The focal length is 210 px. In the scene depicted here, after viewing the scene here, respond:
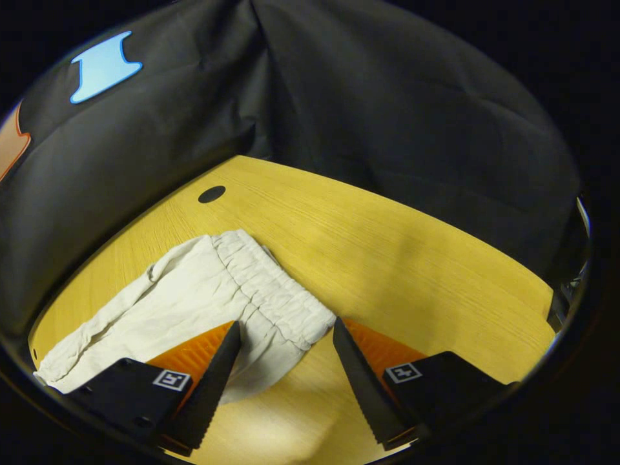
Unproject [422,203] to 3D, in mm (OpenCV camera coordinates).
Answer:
(304, -87, 495)

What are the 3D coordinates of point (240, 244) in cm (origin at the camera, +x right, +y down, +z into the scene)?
(-6.8, 1.3, 19.5)

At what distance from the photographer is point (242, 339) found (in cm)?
12.9

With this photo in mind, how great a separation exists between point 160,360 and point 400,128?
0.611 meters

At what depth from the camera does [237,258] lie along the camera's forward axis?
0.182m

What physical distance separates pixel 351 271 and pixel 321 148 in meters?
0.545

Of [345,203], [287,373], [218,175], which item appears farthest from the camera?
[218,175]

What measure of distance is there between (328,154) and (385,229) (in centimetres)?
48.1

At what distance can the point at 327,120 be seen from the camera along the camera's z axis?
538 mm

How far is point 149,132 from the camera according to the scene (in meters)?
0.273

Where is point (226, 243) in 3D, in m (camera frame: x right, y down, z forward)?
(-0.084, 0.012, 0.196)

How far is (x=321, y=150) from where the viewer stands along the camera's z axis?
2.013 feet

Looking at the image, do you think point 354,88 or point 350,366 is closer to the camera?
point 350,366

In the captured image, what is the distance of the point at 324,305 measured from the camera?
0.160 m

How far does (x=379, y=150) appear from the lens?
0.504 meters

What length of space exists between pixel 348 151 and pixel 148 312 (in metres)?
0.625

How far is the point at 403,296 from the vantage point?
15.5 cm

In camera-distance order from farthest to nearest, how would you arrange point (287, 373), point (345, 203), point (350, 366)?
point (345, 203), point (287, 373), point (350, 366)

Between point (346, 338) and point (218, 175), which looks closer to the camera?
point (346, 338)

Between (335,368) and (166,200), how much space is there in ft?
1.479

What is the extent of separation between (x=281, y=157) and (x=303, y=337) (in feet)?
2.017

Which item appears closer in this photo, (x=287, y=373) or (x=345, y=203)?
(x=287, y=373)

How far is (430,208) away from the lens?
1.585ft
